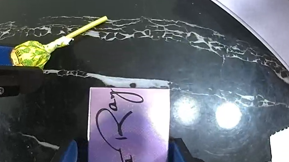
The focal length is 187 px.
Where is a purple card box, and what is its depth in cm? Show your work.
Position in the image: (127, 152)
Edge pixels: (87, 152), (168, 155)
Span in pixels = sqrt((168 - 87)^2 + (155 - 152)^2) = 81 px
Real span ≈ 4.8 cm
Distance = focal length * real span / span in pixels = 187 * 4.8 / 81 = 11.1 cm
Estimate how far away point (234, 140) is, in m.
0.120
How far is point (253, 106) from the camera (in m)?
0.122
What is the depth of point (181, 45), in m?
0.131
